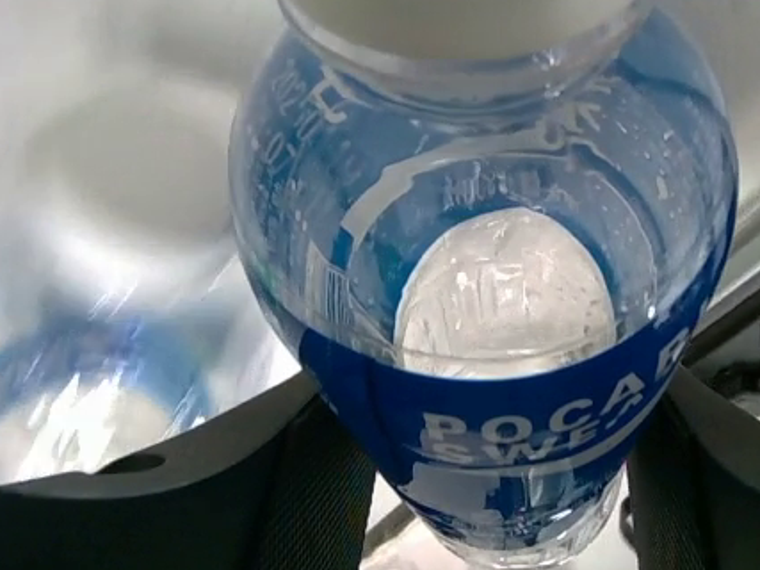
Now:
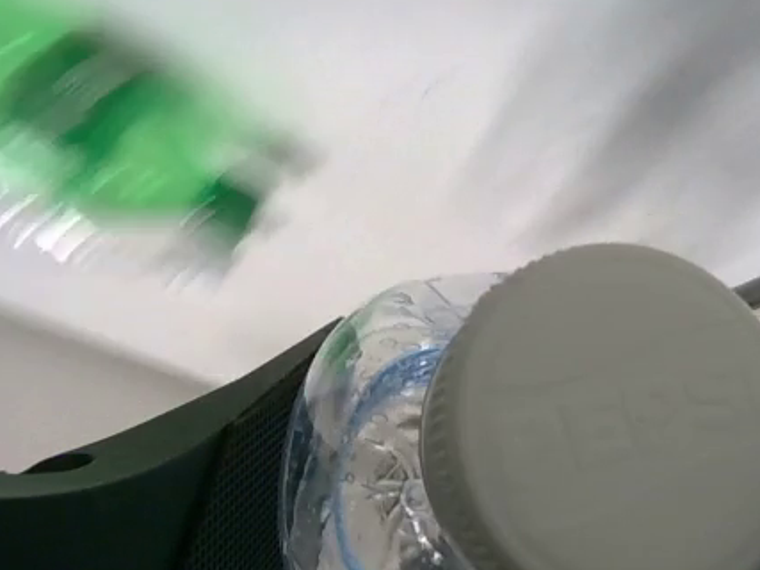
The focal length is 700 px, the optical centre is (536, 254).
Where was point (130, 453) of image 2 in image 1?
on the gripper
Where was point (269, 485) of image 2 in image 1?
on the gripper
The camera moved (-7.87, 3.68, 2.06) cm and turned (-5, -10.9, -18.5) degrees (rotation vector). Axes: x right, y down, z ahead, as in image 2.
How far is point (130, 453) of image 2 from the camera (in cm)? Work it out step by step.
Same point in image 1: it moves with the camera, so can't triangulate
Depth ≈ 7.8 cm
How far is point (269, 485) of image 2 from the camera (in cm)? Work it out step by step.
Same point in image 1: it moves with the camera, so can't triangulate
Depth ≈ 9.9 cm
